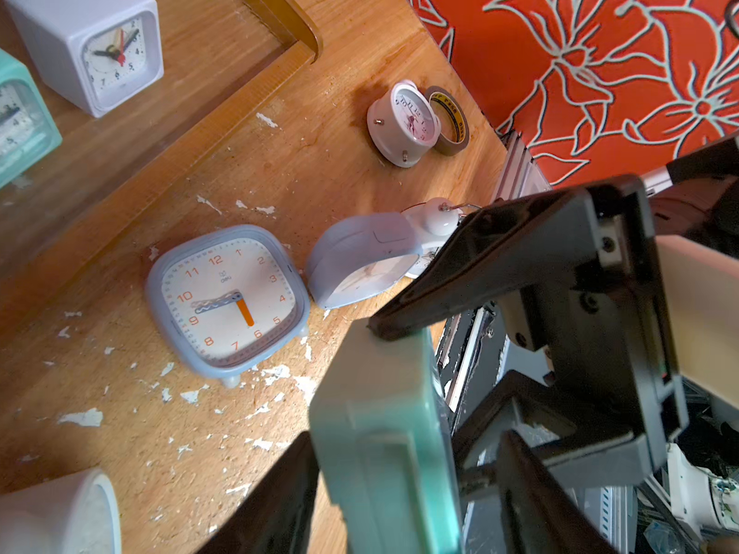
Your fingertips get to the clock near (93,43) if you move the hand 17.0 centimeters to the left, 11.4 centimeters up and 14.1 centimeters forward.
